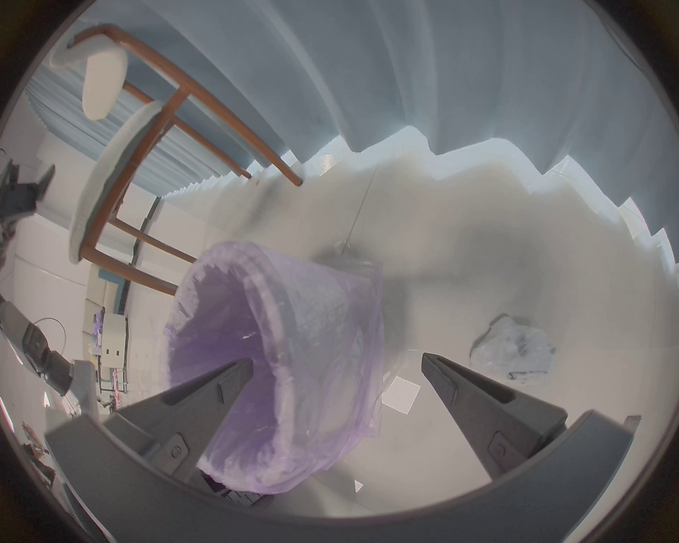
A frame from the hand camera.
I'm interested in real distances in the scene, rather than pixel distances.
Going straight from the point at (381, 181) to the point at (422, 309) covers twelve inches.
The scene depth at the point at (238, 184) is twenty-eight inches.
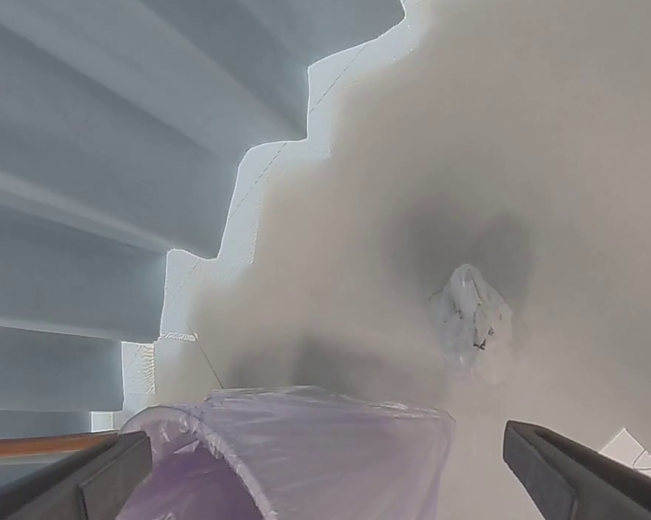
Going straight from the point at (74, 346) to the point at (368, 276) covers twenty inches.
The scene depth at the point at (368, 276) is nineteen inches.
